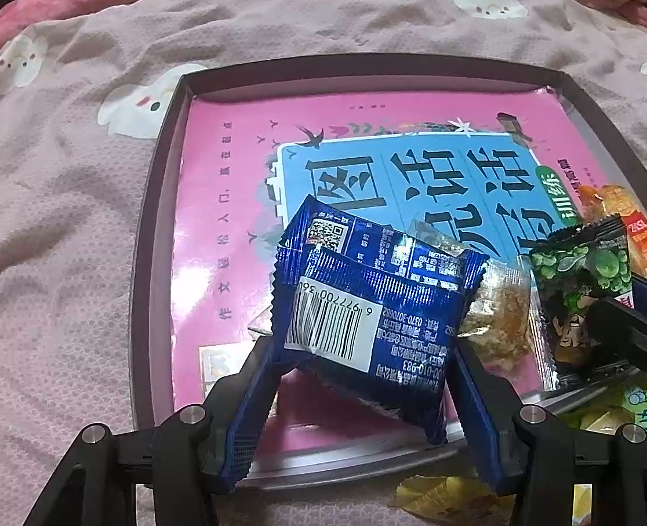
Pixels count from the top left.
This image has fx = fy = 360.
Could you check which is nearer to the camera, the yellow wrapper near column 444, row 493 or the dark-rimmed tray near column 154, row 261? Answer: the yellow wrapper
The yellow wrapper near column 444, row 493 is how far from the dark-rimmed tray near column 154, row 261? Answer: ~0.146 meters
does the blue snack packet near column 374, row 314 sit closer to the lens than the spot at pixel column 495, row 312 does Answer: yes
What's the extra depth of the spot at pixel column 225, row 256 beyond the spot at pixel column 332, row 508? Answer: ~0.058 meters
